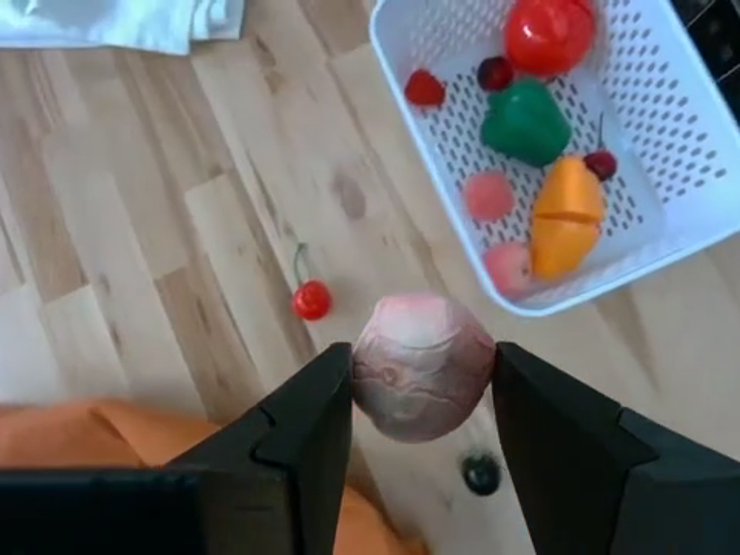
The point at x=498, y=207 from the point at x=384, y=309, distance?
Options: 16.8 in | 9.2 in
9.2 in
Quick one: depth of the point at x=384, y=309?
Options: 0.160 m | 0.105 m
0.105 m
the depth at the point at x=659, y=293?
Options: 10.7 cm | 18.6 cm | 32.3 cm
32.3 cm
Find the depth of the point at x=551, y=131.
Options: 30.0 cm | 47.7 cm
30.0 cm
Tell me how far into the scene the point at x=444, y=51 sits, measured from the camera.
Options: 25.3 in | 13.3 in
13.3 in
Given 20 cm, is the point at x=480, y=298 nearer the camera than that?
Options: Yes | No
No
